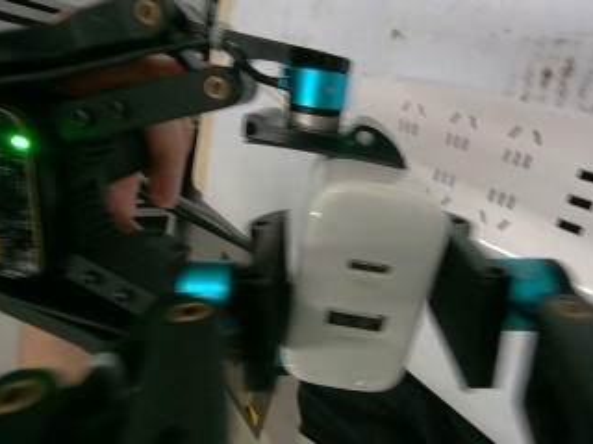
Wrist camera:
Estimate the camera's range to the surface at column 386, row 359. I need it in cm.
Somewhere near 9.5 centimeters.
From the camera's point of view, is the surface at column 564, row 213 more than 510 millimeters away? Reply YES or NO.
NO.
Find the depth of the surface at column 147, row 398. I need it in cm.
Roughly 5.3 centimeters.
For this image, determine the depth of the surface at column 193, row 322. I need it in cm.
It's roughly 6.7 centimeters from the lens.
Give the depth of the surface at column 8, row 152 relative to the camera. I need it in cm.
Maybe 10.7 centimeters.
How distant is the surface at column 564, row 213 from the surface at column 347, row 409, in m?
I'd say 0.265 meters.
